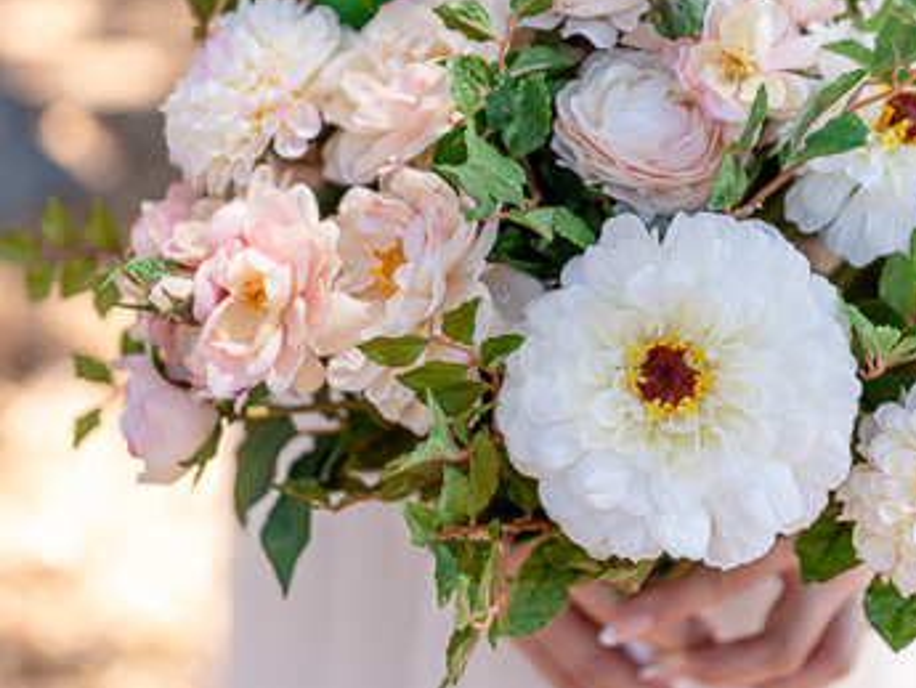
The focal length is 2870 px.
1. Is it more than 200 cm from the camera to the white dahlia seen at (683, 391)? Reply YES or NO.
NO
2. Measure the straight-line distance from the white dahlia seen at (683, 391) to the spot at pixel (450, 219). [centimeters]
10.8
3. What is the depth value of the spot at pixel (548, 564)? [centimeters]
110.6
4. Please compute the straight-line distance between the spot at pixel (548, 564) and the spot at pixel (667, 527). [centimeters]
9.5
